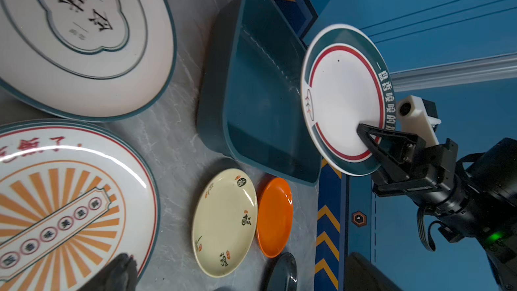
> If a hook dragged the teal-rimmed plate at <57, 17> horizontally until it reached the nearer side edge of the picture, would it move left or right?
left
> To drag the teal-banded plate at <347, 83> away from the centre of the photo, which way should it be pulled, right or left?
right
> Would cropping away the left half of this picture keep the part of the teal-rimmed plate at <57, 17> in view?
no
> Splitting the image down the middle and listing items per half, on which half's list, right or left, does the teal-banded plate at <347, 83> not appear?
left
